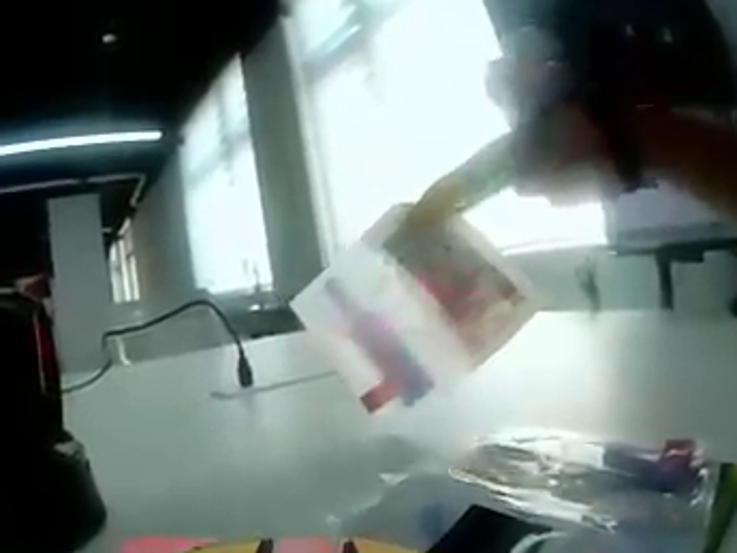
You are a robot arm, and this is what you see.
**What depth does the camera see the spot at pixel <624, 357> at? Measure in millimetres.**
452 millimetres.

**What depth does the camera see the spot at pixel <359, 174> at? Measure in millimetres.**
2271 millimetres.

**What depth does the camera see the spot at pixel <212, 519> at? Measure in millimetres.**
208 millimetres.

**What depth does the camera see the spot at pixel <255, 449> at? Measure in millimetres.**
322 millimetres.

